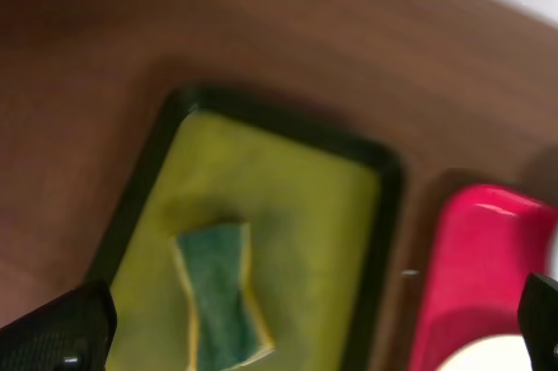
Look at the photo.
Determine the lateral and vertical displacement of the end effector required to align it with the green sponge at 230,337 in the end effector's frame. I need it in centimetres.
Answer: The gripper should go 5.8 cm left and 15.3 cm down.
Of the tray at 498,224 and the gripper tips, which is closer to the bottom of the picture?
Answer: The gripper tips are closer to the bottom edge than the tray at 498,224.
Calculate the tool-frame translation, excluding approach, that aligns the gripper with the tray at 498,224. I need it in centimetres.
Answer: The sideways and vertical offset from the gripper's axis to the tray at 498,224 is 15.9 cm right and 14.7 cm down.
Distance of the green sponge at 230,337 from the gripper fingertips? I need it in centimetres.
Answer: About 20.1 cm straight-line.
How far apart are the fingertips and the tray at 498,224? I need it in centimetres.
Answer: I'd put it at 31.7 cm.
